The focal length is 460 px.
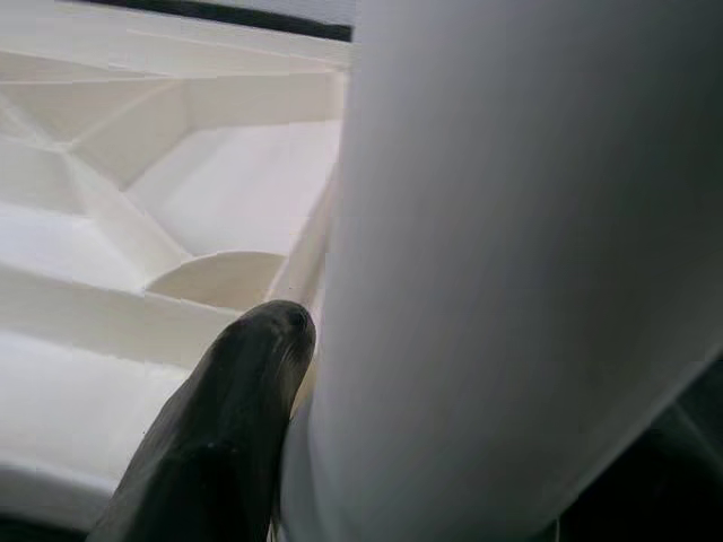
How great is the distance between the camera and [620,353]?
0.06 metres

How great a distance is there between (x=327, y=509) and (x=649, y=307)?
0.05m

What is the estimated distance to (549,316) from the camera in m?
0.05

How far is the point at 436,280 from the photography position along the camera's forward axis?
5.1 cm

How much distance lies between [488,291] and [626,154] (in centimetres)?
1.9

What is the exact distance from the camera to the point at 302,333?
0.08 m

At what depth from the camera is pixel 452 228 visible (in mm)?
48

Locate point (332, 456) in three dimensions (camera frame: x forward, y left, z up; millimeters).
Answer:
(60, 4, -25)

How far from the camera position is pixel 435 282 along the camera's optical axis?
0.05 m

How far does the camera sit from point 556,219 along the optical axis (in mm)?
44

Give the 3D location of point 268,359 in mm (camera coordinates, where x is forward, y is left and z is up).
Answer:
(68, 14, -14)

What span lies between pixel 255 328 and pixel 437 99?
4.7cm

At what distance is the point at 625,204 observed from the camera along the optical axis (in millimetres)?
43

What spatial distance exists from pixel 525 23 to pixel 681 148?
0.71 inches

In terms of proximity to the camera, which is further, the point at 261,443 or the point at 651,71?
the point at 261,443

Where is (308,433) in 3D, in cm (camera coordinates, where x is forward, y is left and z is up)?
(6.4, 0.7, -2.4)

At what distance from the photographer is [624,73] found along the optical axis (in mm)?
39
